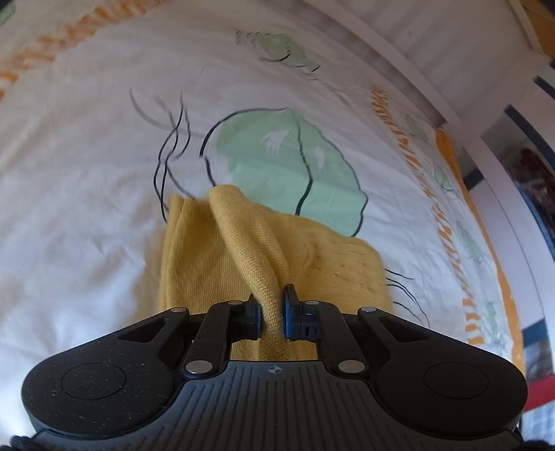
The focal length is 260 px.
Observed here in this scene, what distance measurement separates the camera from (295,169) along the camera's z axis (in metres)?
0.314

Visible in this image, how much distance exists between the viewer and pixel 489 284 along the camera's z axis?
1.857ft

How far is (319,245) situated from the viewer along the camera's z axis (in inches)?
8.83

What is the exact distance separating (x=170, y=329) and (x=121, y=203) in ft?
0.440

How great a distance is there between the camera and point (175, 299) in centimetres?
15.3

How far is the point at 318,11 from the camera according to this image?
2.267 ft

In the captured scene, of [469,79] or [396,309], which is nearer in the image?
[396,309]

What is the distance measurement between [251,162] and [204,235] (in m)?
0.122

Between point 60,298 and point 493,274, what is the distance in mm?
984

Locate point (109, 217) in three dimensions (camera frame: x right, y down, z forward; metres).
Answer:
(-0.121, -0.011, 0.161)

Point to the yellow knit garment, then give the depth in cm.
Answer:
(305, 263), 19.7 cm

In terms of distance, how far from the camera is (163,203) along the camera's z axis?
194mm

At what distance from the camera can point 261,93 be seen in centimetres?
38.6

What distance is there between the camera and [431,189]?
63.4cm

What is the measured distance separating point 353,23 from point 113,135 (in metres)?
0.957

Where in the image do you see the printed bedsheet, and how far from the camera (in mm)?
(86, 180), 161 mm

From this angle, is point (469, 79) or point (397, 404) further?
point (469, 79)

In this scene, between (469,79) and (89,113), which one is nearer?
(89,113)

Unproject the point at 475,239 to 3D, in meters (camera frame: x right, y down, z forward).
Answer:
(0.656, 0.025, 0.656)
